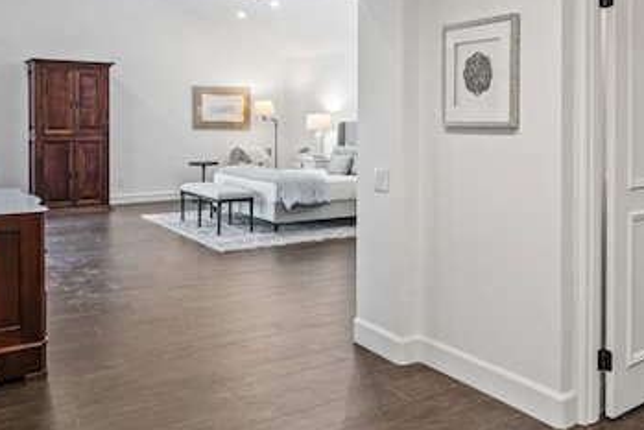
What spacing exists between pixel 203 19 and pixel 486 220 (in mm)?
9250

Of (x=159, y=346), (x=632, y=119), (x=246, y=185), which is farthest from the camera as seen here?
(x=246, y=185)

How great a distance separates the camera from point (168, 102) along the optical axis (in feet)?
36.3

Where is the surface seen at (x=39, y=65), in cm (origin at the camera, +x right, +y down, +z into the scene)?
(-384, -209, 954)

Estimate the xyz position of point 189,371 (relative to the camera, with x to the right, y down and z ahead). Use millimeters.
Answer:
(-664, 797, 3629)

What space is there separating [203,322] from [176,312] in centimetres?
32

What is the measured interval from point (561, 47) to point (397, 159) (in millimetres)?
1142

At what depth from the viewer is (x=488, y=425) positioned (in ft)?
9.17

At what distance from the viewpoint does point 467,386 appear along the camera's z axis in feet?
10.5

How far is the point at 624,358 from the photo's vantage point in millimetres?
2786

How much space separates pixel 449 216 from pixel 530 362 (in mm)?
826

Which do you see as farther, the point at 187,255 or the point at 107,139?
the point at 107,139

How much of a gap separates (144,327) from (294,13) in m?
6.64

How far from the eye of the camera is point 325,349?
387 centimetres

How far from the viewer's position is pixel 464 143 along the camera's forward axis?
3.17m

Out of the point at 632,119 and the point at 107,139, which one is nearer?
the point at 632,119

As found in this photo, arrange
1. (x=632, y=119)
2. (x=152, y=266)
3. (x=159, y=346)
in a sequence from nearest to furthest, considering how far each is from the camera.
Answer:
(x=632, y=119)
(x=159, y=346)
(x=152, y=266)

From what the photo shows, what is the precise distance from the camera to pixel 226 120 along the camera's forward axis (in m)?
11.6

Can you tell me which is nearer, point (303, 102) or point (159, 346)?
point (159, 346)

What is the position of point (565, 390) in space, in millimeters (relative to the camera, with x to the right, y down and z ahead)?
(1037, 744, 2749)

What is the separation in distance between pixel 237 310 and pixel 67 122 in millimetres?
6196

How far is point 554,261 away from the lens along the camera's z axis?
2.71 meters

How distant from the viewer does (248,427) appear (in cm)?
295
